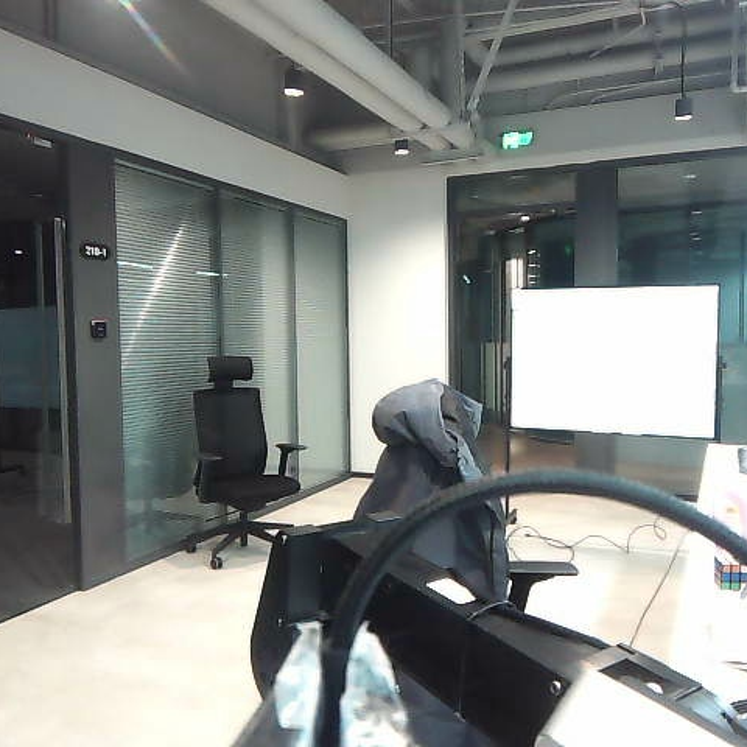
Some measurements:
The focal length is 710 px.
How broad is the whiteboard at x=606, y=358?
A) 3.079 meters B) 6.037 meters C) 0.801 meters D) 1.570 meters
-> C
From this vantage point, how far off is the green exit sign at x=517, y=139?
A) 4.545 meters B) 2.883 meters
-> A
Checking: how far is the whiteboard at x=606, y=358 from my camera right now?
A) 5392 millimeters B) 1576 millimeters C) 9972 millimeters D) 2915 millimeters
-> D
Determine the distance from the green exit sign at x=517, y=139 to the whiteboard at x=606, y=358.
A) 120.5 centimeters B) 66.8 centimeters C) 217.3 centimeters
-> C
